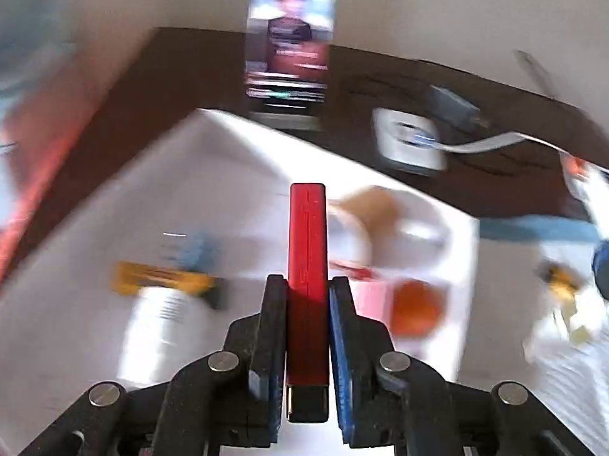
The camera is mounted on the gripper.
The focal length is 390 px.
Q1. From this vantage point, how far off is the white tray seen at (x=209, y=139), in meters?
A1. approximately 0.347 m

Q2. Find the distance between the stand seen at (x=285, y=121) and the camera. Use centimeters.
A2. approximately 39.4 cm

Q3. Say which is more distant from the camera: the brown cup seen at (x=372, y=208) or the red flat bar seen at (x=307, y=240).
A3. the brown cup

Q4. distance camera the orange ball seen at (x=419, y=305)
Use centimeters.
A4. approximately 24.3 cm

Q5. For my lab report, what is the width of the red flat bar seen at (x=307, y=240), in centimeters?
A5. approximately 1.1 cm

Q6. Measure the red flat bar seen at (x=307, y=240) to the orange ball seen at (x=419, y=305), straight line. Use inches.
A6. approximately 6.1 in

